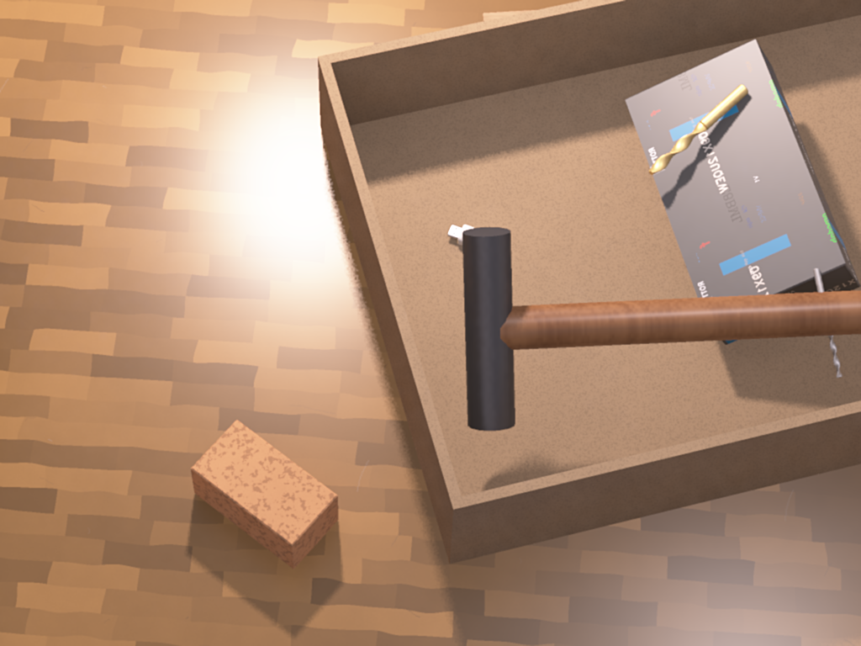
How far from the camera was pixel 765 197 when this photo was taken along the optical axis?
4.686 feet

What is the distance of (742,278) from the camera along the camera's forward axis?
4.646 ft

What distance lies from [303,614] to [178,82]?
1.185 feet

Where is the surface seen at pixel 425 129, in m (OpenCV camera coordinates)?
(-0.003, -0.119, 1.514)

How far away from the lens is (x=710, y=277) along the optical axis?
1424 mm

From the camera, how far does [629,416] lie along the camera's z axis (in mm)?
1424

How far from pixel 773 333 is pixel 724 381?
0.242 ft

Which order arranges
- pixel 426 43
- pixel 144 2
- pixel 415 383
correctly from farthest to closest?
pixel 144 2 > pixel 426 43 > pixel 415 383

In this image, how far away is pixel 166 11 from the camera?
1.556 m

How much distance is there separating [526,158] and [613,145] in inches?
2.13

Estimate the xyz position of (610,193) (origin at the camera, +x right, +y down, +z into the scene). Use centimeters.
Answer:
(10.9, -7.9, 149.5)

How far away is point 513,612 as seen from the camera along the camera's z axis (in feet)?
4.490

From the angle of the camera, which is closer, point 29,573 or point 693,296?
point 29,573

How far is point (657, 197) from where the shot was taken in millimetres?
1494

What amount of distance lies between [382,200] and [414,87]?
0.072m

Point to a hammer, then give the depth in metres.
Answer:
[610, 323], 1.361 metres

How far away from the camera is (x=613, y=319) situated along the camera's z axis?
136.2cm

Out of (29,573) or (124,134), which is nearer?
(29,573)
